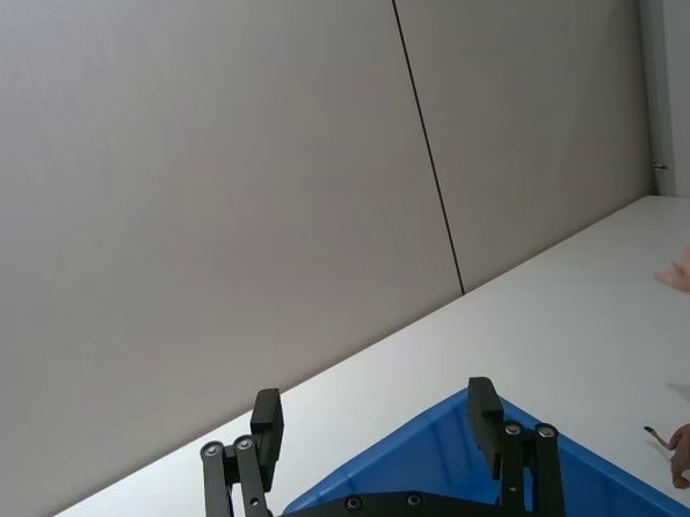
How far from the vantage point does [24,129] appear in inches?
15.87

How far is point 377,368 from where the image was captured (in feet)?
1.800

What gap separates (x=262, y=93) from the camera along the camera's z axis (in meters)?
0.487

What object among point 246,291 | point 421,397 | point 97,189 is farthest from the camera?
point 246,291

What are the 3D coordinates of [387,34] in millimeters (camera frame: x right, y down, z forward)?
(51, -269, 538)

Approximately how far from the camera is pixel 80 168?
0.427 meters

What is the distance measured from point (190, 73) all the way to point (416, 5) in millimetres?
288

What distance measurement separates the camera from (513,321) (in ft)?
1.821

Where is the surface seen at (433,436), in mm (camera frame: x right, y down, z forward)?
(65, 131, 339)

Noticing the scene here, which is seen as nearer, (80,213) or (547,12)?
(80,213)

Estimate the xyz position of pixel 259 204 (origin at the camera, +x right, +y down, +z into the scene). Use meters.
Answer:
(-0.095, -0.060, 0.508)

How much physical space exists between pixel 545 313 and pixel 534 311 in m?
0.016

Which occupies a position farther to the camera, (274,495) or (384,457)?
(274,495)

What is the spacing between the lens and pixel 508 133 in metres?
0.643

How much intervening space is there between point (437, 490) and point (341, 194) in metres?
0.332

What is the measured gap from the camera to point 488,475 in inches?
14.20

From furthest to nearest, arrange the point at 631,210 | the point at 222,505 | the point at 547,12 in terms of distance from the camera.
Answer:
the point at 631,210 → the point at 547,12 → the point at 222,505

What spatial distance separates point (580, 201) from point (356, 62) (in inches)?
17.51

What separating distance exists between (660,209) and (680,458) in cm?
56.2

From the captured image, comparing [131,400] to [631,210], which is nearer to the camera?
[131,400]

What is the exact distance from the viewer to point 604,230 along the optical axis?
2.354 ft

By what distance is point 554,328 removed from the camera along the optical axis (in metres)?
0.518
